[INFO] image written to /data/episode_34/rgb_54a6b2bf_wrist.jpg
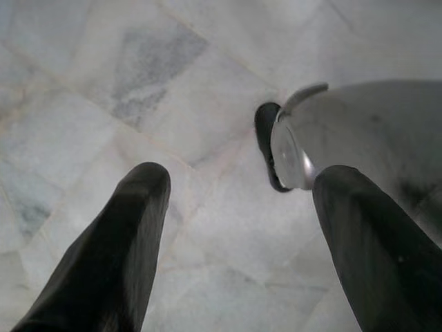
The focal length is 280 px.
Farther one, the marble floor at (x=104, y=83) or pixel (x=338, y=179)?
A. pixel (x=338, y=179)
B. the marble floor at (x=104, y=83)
B
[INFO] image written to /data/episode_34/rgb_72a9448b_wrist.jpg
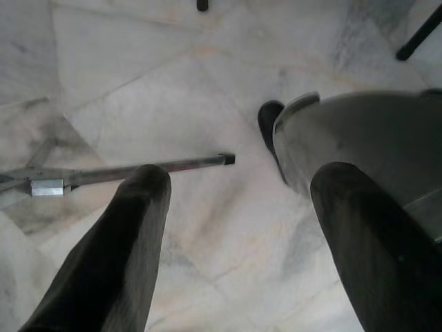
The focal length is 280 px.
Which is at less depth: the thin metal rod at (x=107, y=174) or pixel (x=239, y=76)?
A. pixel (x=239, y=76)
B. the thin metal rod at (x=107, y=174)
B
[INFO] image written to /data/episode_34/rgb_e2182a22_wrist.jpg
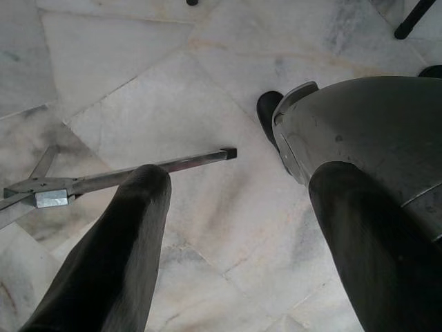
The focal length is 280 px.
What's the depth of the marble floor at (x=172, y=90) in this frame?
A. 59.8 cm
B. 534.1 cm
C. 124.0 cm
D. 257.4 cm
A
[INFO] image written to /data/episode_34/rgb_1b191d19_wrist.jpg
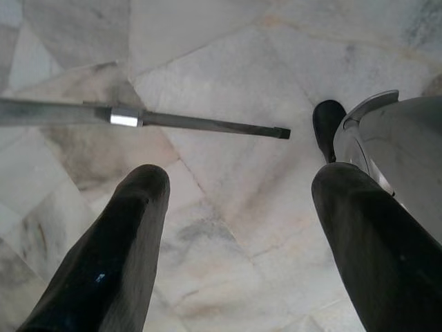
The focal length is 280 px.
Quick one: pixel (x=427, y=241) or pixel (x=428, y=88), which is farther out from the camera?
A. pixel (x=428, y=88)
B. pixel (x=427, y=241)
A
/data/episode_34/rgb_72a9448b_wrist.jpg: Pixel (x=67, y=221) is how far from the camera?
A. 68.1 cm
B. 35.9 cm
A
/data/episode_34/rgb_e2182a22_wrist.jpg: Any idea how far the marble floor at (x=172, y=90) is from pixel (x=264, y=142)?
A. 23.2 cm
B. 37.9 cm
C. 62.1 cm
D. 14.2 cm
A
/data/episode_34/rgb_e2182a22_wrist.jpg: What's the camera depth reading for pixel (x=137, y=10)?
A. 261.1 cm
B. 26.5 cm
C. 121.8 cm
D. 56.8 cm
D
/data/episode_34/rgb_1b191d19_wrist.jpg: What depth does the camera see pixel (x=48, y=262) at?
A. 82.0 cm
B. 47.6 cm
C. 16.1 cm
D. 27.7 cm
A
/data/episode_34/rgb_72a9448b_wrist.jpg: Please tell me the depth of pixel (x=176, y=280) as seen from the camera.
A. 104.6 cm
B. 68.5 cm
B
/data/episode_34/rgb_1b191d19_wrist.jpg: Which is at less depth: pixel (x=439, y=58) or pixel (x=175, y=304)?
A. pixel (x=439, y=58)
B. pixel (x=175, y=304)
A
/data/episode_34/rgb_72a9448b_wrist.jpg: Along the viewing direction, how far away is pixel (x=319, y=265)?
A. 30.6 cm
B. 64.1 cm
B
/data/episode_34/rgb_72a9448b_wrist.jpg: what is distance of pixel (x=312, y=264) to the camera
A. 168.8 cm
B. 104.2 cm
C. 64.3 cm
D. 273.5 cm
C
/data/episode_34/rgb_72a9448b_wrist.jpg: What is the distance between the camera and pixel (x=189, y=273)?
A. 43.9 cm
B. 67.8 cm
B
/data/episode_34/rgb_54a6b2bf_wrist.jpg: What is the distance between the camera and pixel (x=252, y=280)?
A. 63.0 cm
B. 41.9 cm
A
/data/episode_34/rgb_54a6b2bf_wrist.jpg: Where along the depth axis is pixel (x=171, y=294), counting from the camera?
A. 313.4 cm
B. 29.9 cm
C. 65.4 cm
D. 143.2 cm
C
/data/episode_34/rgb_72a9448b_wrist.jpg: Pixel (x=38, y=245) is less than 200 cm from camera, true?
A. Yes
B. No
A
